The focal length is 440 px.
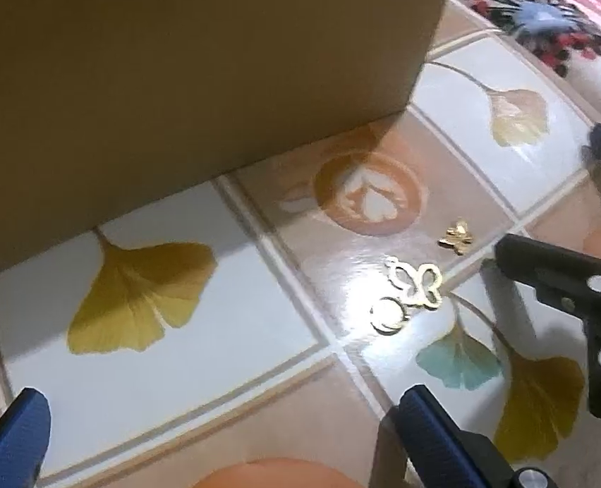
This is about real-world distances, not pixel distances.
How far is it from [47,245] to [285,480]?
0.103m

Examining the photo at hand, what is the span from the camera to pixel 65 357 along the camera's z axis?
0.354 ft

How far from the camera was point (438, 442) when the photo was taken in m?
0.088

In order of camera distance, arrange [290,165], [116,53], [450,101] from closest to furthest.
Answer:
[116,53] → [290,165] → [450,101]

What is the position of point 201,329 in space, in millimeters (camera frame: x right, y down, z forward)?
(-28, 25, 120)

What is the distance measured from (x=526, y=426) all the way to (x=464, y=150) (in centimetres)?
11.3

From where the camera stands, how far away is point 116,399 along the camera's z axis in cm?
10.5

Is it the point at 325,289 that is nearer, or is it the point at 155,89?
the point at 155,89

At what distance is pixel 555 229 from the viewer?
0.523 feet

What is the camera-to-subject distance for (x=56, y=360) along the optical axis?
107 mm

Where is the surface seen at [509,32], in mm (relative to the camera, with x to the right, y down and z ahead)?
(152, -148, 253)

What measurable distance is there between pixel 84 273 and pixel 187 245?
0.113 feet

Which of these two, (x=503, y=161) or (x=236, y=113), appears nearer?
(x=236, y=113)

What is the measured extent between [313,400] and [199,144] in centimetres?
8.4

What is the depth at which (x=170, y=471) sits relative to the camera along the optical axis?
0.319 feet

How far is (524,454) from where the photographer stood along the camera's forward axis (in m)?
0.114

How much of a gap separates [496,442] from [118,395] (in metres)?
0.114

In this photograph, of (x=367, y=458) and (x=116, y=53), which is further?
(x=367, y=458)

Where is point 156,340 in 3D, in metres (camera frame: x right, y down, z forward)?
(-0.040, 0.027, 0.116)

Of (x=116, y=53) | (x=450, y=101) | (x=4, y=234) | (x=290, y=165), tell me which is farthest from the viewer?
(x=450, y=101)

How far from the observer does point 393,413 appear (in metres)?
0.115

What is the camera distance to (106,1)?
7.3 cm

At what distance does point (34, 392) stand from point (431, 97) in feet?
0.640
